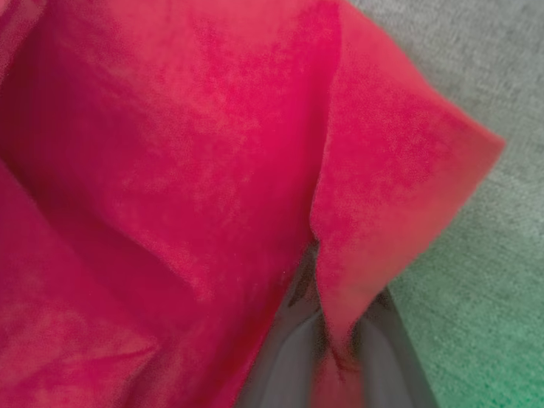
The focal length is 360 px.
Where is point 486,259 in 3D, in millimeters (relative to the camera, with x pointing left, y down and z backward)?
(-48, 13, -77)

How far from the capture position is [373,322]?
0.226 feet

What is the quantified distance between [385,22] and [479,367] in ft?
0.285

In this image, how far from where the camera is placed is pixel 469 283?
0.255 feet

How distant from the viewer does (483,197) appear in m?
0.077

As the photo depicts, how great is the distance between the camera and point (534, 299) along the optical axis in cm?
7.2

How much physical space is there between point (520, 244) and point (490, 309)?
0.64 inches

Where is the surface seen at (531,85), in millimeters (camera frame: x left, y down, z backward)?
(-61, -28, -75)

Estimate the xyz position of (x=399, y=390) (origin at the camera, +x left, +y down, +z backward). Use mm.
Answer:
(-20, 30, -57)

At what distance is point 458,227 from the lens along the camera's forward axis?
0.079 metres

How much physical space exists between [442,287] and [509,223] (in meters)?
0.021

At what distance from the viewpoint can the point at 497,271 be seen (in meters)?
0.076

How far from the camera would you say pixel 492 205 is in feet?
0.251

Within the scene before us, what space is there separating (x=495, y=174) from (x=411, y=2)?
0.049m

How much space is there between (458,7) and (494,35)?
0.012m

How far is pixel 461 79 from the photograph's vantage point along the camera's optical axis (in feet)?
0.266

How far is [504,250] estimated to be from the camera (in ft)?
0.247
